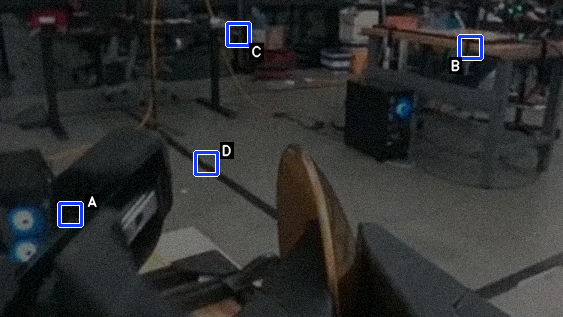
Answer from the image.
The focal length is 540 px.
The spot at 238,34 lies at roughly 5.43 m from the camera.
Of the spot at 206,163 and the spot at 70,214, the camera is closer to the spot at 70,214.
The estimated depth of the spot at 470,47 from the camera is 3.06 m.
